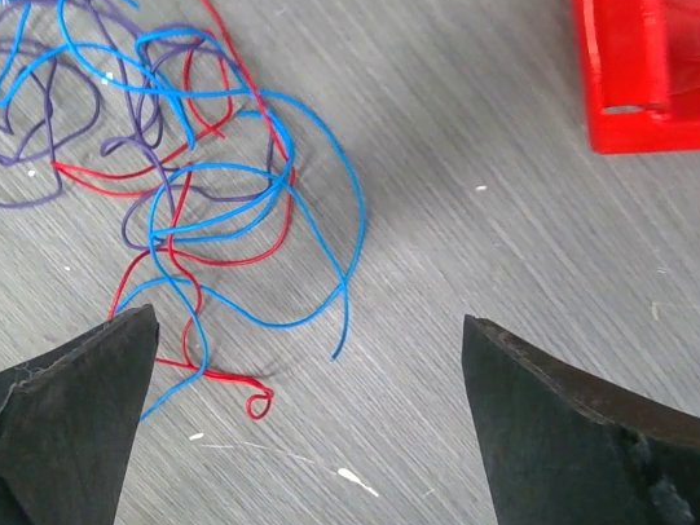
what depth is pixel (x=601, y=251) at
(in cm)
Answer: Around 25.1cm
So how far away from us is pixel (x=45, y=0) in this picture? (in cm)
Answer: Around 23.8cm
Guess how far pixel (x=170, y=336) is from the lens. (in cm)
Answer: Around 28.2cm
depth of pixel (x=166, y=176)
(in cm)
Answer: Around 25.3cm
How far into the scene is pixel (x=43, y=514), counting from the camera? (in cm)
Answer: Around 8.7cm
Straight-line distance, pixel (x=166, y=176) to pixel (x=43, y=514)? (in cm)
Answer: Around 18.7cm
